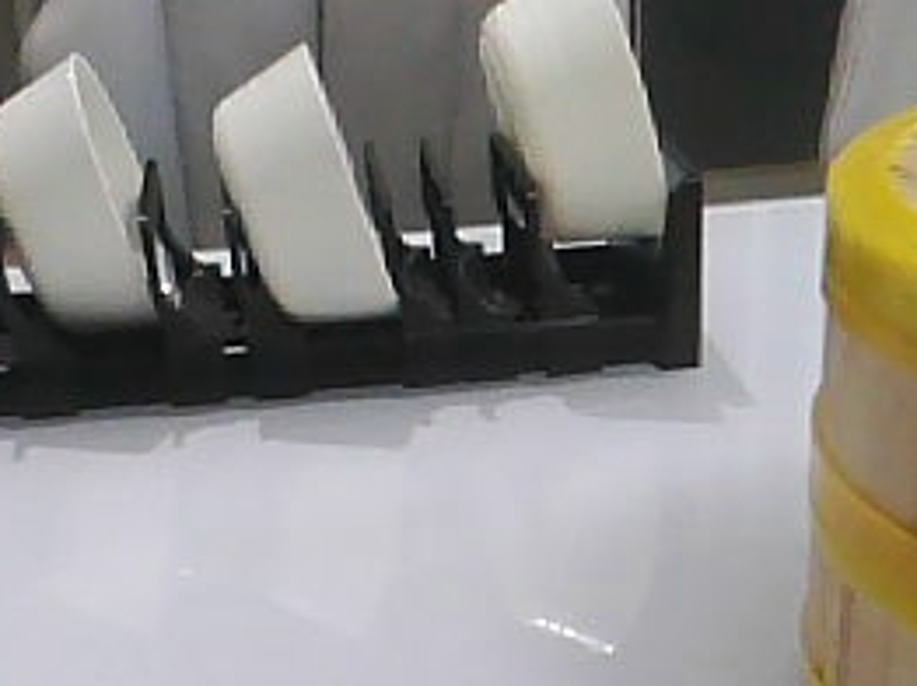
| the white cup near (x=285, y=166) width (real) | 4.8 cm |
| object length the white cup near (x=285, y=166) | 10.0 cm |
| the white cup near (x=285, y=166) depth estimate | 66.2 cm |
